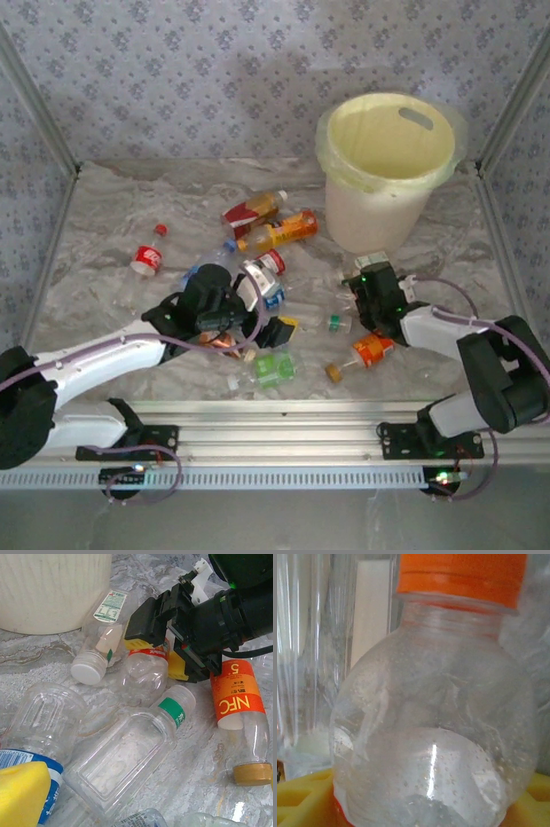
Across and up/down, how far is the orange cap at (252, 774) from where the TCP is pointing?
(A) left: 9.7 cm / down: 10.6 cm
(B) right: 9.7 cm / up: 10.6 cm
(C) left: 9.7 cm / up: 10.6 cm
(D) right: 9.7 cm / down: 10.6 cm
(D)
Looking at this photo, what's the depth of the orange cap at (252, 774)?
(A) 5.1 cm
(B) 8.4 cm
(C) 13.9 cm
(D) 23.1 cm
(D)
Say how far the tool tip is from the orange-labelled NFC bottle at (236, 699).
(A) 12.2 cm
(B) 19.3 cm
(B)
